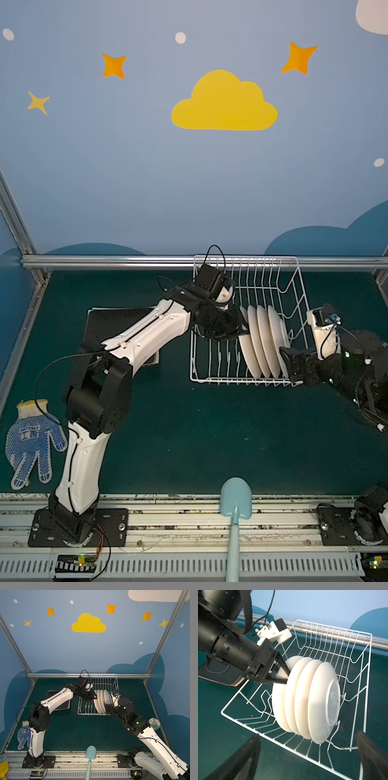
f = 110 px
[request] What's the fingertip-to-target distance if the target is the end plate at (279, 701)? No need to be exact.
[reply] It's 142 millimeters.
